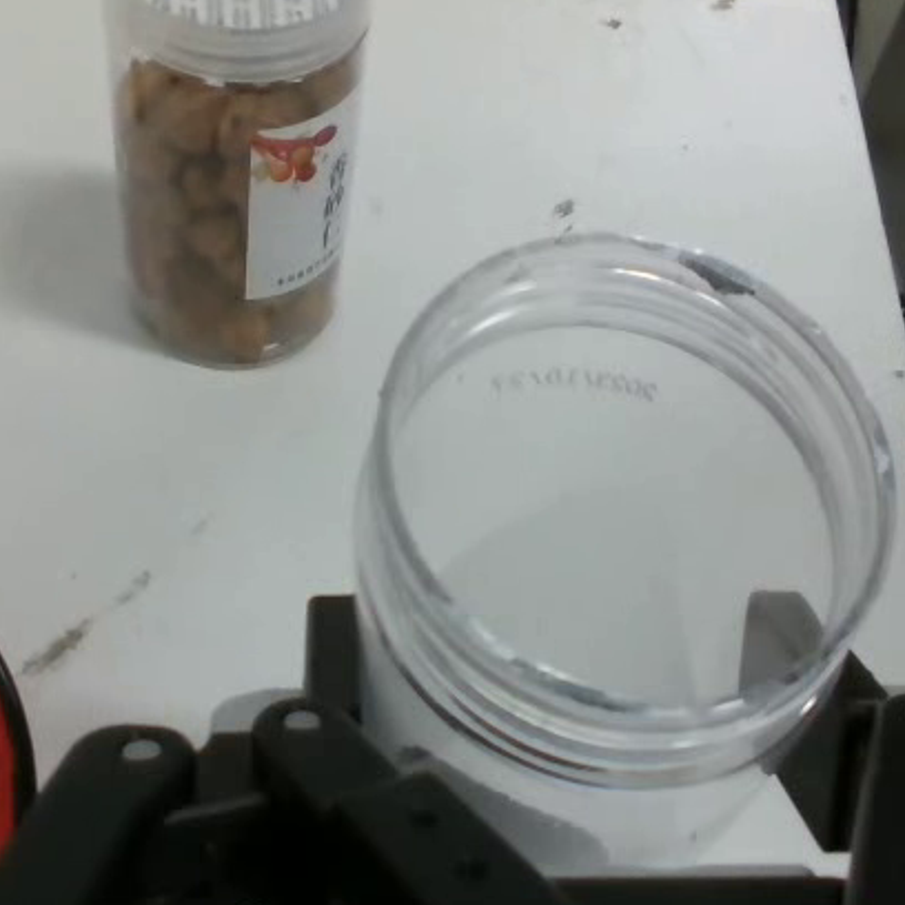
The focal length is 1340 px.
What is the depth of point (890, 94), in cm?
131.0
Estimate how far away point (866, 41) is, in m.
1.17
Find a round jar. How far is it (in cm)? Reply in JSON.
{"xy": [236, 69], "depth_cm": 30.1}
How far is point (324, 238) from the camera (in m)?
0.36
